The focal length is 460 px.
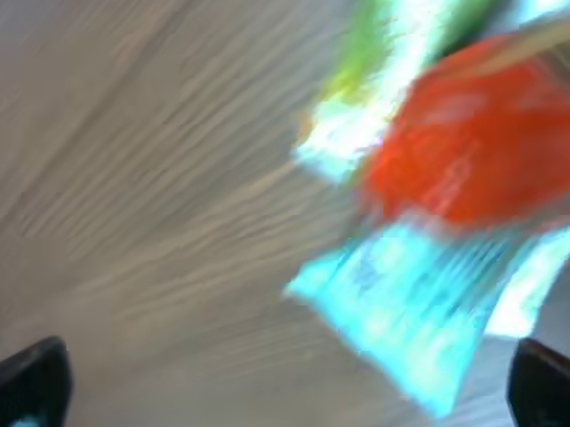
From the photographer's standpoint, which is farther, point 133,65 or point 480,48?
point 133,65

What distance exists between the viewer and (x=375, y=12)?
184 mm

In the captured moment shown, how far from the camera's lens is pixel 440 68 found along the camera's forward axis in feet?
0.462

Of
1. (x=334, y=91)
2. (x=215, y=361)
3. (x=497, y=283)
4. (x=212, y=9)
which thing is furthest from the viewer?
(x=215, y=361)

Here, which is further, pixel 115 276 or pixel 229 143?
pixel 115 276

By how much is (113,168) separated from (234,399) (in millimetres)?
185

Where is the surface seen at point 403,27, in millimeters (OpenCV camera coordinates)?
(47, -73, 176)

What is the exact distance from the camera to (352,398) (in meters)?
0.295

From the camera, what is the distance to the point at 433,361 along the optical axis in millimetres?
196

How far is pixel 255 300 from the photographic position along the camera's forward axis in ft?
0.997

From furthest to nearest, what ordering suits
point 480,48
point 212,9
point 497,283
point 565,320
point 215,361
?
point 215,361 > point 212,9 > point 565,320 > point 497,283 > point 480,48

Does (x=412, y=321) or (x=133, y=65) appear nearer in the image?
(x=412, y=321)

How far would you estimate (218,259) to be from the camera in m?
0.306

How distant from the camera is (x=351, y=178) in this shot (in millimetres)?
207

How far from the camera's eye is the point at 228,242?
0.984 ft

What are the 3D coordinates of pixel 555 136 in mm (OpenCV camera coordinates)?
(70, -20, 118)

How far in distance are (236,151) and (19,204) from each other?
8.06 inches

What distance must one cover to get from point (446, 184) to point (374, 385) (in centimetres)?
19.5

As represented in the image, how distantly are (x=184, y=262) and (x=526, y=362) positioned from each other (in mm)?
257

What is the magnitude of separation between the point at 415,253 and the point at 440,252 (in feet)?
0.033

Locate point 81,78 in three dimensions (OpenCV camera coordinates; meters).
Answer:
(-0.140, -0.093, 0.311)

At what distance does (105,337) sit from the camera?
368mm

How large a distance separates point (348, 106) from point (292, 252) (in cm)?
11.4
